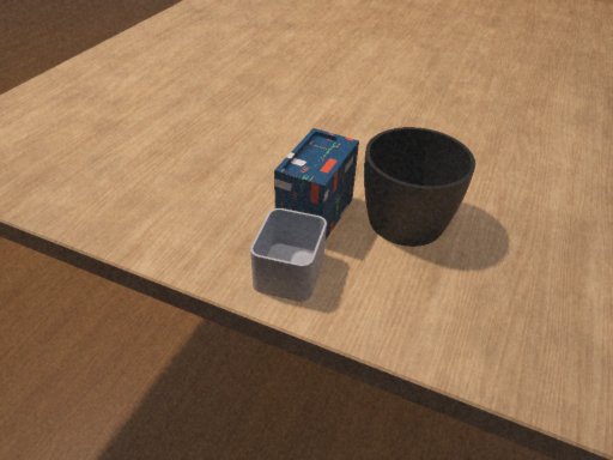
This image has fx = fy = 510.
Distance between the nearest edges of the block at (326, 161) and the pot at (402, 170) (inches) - 0.5 in
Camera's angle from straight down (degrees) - 48°
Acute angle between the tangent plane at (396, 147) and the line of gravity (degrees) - 4°
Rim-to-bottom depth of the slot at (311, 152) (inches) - 0.2 in
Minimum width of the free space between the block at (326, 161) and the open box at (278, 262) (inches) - 0.3 in
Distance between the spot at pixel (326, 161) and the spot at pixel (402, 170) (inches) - 4.2 in
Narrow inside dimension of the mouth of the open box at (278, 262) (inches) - 2.0 in
